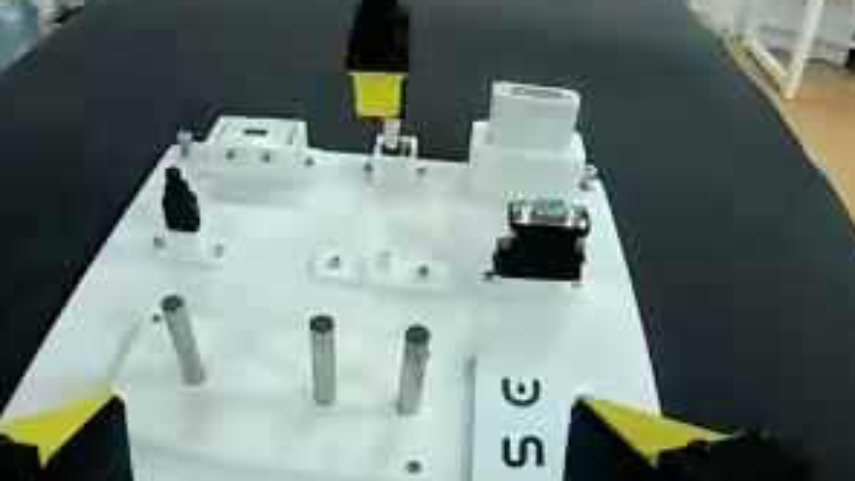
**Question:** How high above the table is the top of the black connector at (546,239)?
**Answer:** 4.9 cm

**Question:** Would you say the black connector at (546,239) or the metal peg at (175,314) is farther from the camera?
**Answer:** The black connector

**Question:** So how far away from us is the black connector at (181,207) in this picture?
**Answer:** 26.7 cm

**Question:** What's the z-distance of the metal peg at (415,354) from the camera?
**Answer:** 18.6 cm

